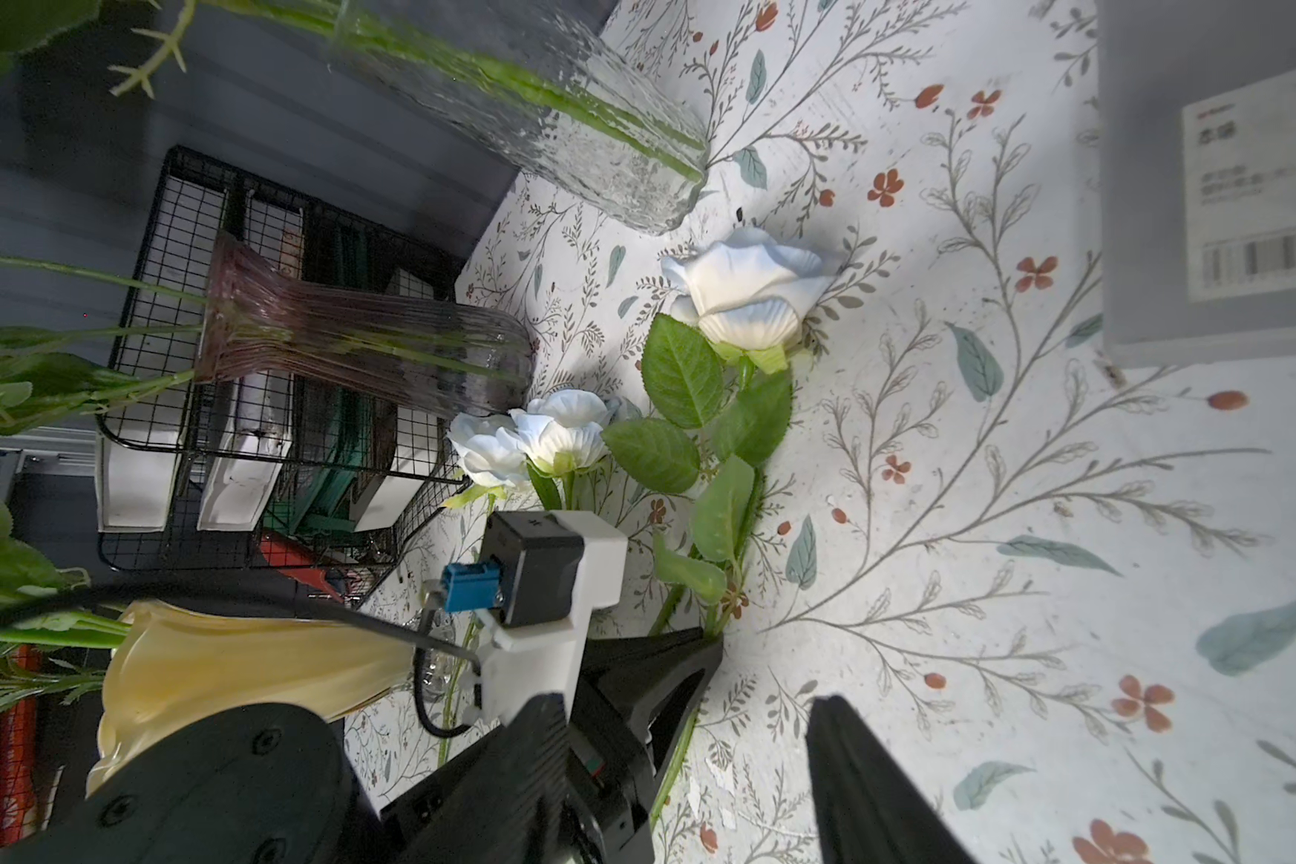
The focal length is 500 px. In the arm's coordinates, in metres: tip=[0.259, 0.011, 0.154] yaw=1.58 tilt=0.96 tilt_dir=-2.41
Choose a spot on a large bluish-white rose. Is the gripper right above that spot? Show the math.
Large bluish-white rose: at (754, 283)
Going straight down, the gripper lands at: (942, 632)
Gap right in the image ≈ -0.049 m
Gap up in the image ≈ 0.136 m
Image right, in the arm's axes = (cos(yaw), sin(yaw)) = (cos(1.58), sin(1.58)) = (-0.009, 1.000)
Image up, in the arm's axes = (-sin(yaw), cos(yaw)) = (-1.000, -0.009)
Move = gap right · image right + gap up · image up = -0.049 · (-0.009, 1.000) + 0.136 · (-1.000, -0.009) = (-0.136, -0.050) m
New position = tip + move = (0.259, 0.011) + (-0.136, -0.050) = (0.123, -0.039) m
Distance to move = √((-0.136)² + (-0.050)²) = 0.145 m
Lined up (within 0.02 m)? 0.145 ≥ 0.02, so no
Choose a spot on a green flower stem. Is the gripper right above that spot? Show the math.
Green flower stem: at (477, 69)
Going straight down, the gripper lands at: (942, 632)
Gap right in the image ≈ -0.132 m
Gap up in the image ≈ 0.228 m
Image right, in the arm's axes = (cos(yaw), sin(yaw)) = (cos(1.58), sin(1.58)) = (-0.009, 1.000)
Image up, in the arm's axes = (-sin(yaw), cos(yaw)) = (-1.000, -0.009)
Move = gap right · image right + gap up · image up = -0.132 · (-0.009, 1.000) + 0.228 · (-1.000, -0.009) = (-0.227, -0.134) m
New position = tip + move = (0.259, 0.011) + (-0.227, -0.134) = (0.032, -0.123) m
Distance to move = √((-0.227)² + (-0.134)²) = 0.264 m
Lined up (within 0.02 m)? 0.264 ≥ 0.02, so no
